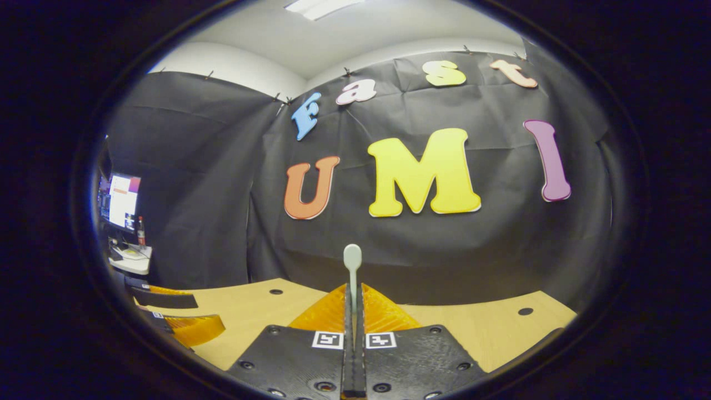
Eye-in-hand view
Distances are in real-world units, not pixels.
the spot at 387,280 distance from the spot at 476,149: 58.0 cm
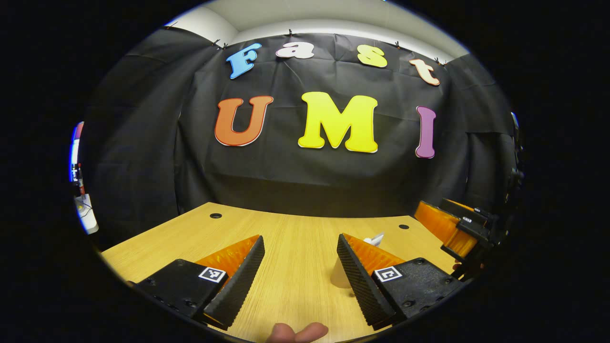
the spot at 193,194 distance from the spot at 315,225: 61.6 cm
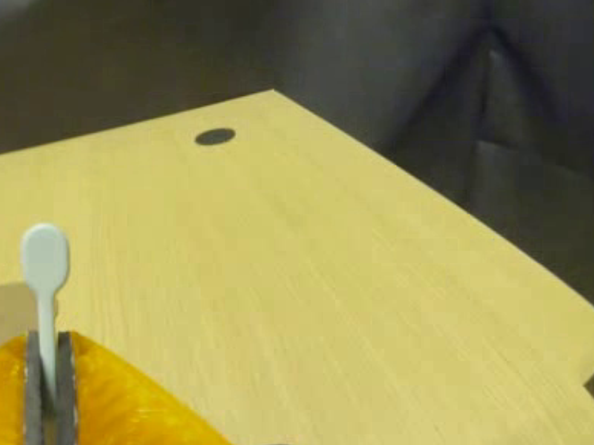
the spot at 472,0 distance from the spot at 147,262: 67.0 cm
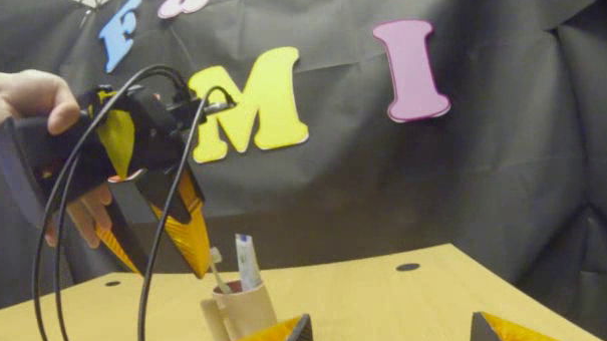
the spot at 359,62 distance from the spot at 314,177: 36.7 cm
